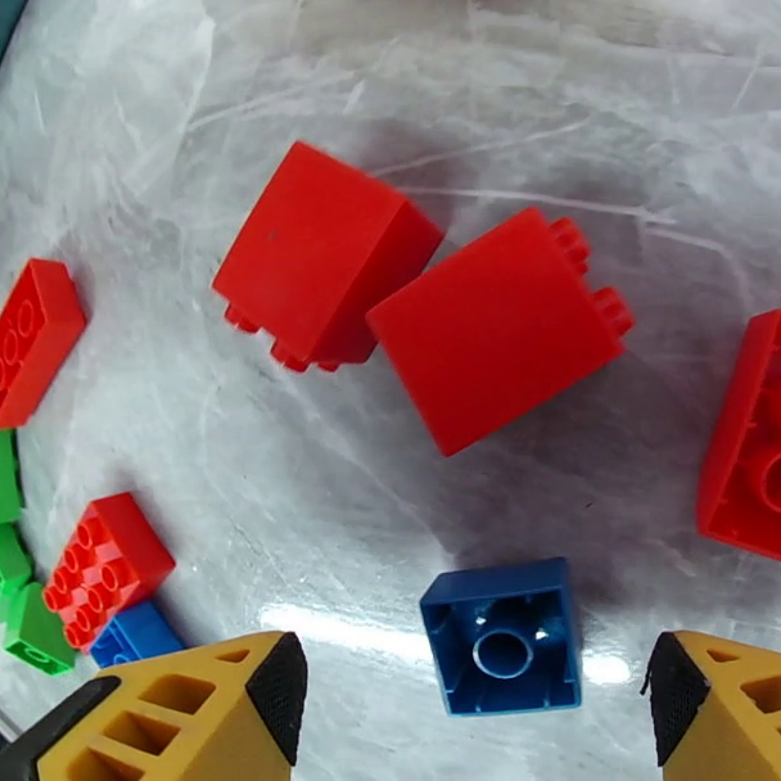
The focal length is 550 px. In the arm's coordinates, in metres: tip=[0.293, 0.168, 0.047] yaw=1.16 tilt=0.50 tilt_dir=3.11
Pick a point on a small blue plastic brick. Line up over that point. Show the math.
Small blue plastic brick: pixel (501, 639)
Going straight down, the gripper lands at: (500, 619)
Offset right in the picture ≈ -0.001 m
Offset up in the picture ≈ -0.007 m
Picture right, in the arm's axes = (cos(yaw), sin(yaw)) = (cos(1.16), sin(1.16)) = (0.399, 0.917)
Picture up, in the arm's axes = (-sin(yaw), cos(yaw)) = (-0.917, 0.399)
Move = offset right × picture right + offset up × picture up = -0.001 × (0.399, 0.917) + (-0.007) × (-0.917, 0.399) = (0.006, -0.004) m
Target = tip + move = (0.293, 0.168) + (0.006, -0.004) = (0.299, 0.164) m
Distance to move = √(0.006² + (-0.004)²) = 0.007 m
Lined up already (within 0.02 m)? 0.007 < 0.02, so yes
